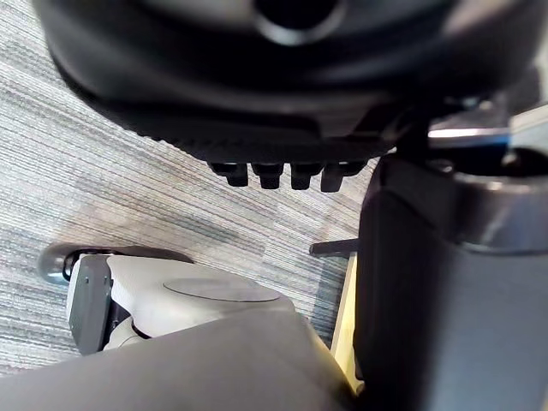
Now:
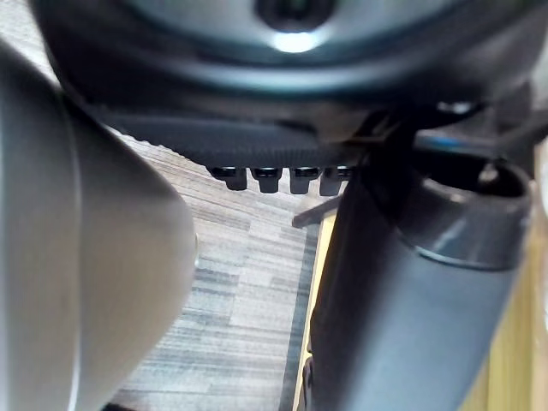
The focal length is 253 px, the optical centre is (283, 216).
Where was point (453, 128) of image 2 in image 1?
moved
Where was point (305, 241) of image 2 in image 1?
[321, 272]
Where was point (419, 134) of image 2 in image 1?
moved
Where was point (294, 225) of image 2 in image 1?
[311, 254]
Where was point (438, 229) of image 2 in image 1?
moved
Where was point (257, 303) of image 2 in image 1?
hidden
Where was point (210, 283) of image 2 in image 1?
hidden
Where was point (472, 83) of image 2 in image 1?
on the gripper
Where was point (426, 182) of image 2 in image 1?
moved
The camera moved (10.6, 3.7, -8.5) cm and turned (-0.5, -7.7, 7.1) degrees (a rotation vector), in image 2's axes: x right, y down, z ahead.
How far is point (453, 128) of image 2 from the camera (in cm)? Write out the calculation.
In image 1: it moved, so can't triangulate
Estimated depth ≈ 4.7 cm
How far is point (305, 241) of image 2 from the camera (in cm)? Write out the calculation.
In image 1: (321, 272)
Lens distortion: small
Corrected for the turn = (321, 272) rotated by (0.5, 7.7, -7.1) degrees = (363, 264)
Shift in x = 363 - 305 = 58 px
Pixels from centre = 363 - 283 = 80 px
Depth = (focal length * move right - pixels from centre * move ahead) / shift = (253 * 10.6 - 80 * (-8.5)) / 58 = (2681.8 - (-680)) / 58 = 3361.8 / 58 = 58.0 cm
